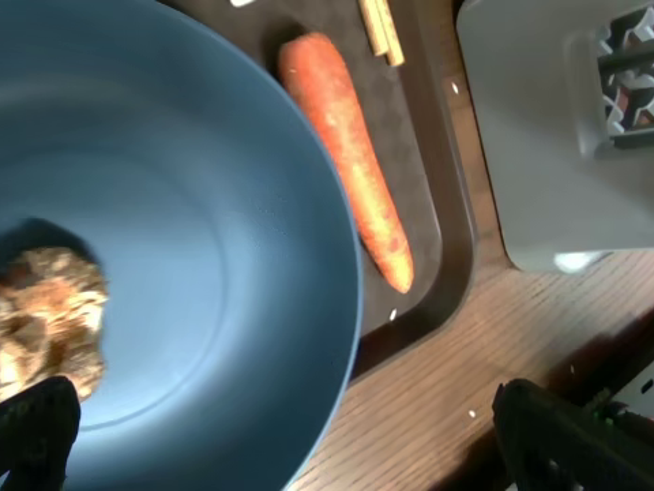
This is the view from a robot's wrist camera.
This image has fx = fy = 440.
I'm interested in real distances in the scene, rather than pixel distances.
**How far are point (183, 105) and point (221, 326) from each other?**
97 mm

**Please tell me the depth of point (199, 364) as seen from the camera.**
195 mm

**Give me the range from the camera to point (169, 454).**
181 mm

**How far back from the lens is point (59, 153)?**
161 mm

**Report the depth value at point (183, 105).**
166 mm

